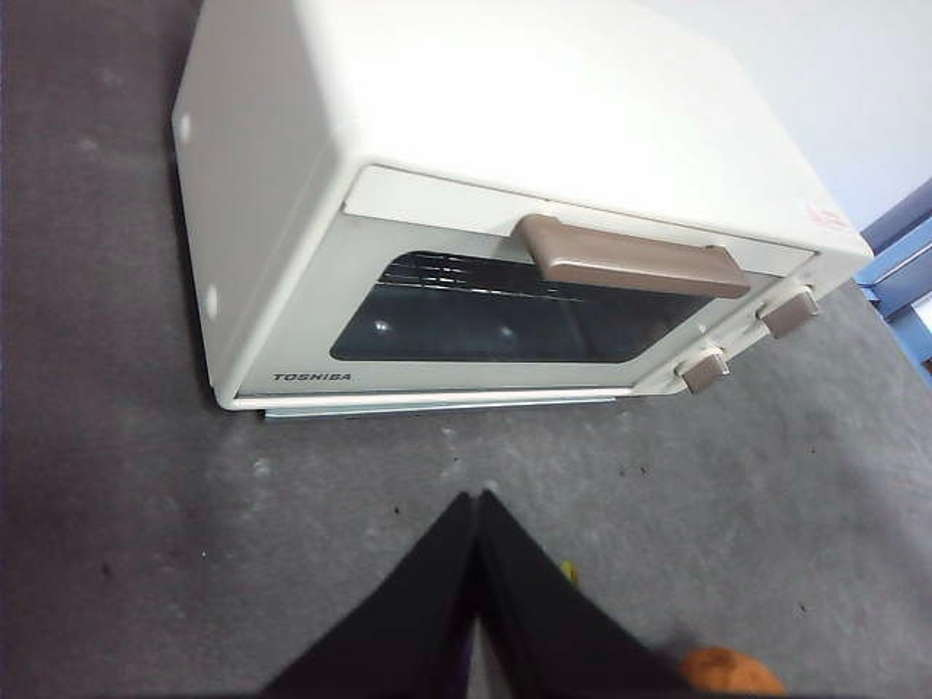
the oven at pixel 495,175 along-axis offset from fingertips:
142 millimeters
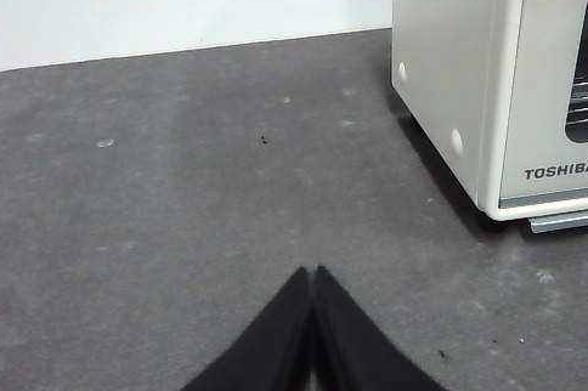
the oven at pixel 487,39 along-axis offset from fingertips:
179 millimeters
